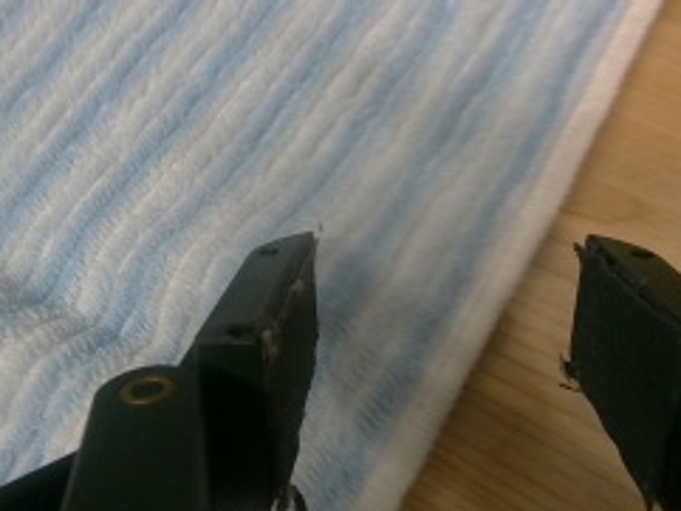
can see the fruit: No
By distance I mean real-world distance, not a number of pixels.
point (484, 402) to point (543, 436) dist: 1.3 cm
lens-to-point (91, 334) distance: 12.9 cm
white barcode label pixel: No white barcode label in this image
